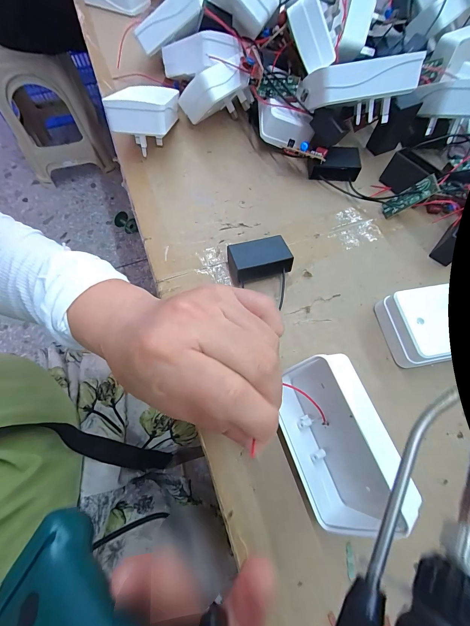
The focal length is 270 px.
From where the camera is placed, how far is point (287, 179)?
281mm

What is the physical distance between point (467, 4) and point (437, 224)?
27.6 cm

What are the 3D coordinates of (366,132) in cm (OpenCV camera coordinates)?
(15.0, -20.6, 31.0)

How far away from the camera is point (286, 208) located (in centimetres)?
26.7

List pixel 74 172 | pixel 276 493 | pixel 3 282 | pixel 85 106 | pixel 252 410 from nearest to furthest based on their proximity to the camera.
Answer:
pixel 252 410
pixel 276 493
pixel 3 282
pixel 85 106
pixel 74 172

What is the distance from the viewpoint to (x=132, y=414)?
35.5cm

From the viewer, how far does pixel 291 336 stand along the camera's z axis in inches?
8.58

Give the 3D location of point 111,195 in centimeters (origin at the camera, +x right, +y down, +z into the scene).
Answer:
(-58.2, -55.4, 129.1)

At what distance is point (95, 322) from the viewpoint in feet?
0.570

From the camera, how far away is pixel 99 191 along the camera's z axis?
135.3 centimetres

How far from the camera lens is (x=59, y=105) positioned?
1.328 m

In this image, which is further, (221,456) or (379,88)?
(379,88)

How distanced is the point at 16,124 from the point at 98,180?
0.345 meters

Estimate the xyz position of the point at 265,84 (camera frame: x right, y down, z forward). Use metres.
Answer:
(0.030, -0.227, 0.272)

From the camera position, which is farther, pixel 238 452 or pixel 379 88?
pixel 379 88

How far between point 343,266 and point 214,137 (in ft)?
0.683

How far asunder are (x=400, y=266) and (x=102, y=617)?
0.291 meters

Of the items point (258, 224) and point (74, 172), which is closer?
point (258, 224)

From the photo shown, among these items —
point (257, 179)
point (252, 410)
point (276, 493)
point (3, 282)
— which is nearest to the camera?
point (252, 410)

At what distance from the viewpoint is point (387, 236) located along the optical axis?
257mm

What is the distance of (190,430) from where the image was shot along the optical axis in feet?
1.214

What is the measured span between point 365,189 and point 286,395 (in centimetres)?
23.0

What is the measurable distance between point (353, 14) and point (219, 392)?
0.379 meters
